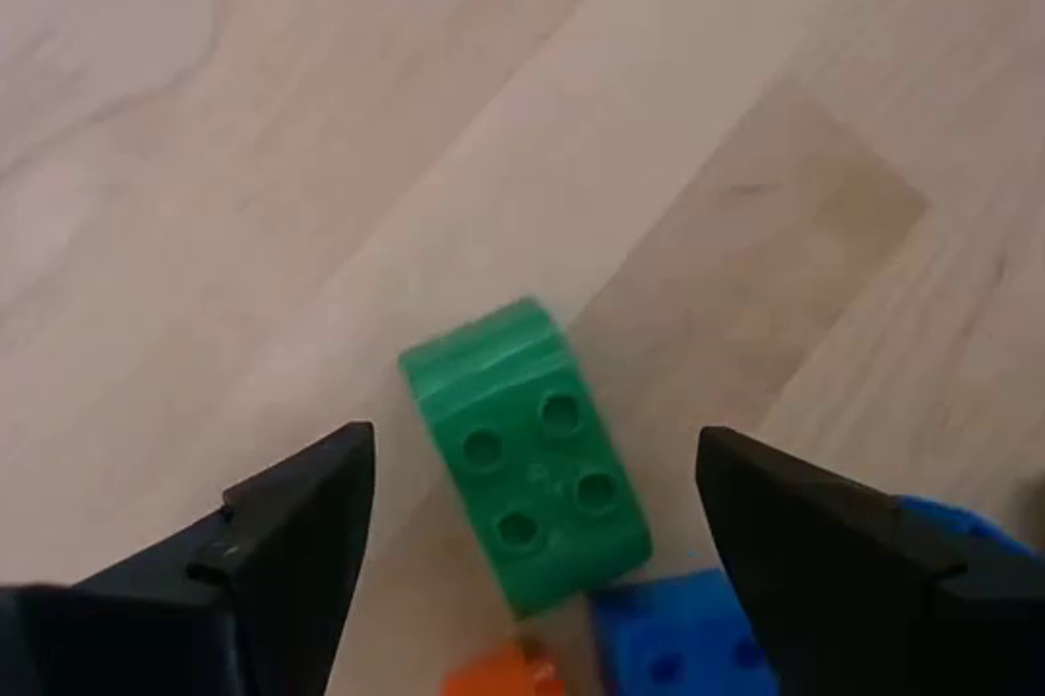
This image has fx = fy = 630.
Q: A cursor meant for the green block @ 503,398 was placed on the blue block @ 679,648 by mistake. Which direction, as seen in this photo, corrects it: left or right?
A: left
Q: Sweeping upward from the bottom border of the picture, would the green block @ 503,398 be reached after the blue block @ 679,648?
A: yes
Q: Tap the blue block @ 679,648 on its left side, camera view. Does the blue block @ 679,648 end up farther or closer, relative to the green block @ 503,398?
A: farther
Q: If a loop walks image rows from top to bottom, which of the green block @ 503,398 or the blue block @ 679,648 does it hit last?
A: the blue block
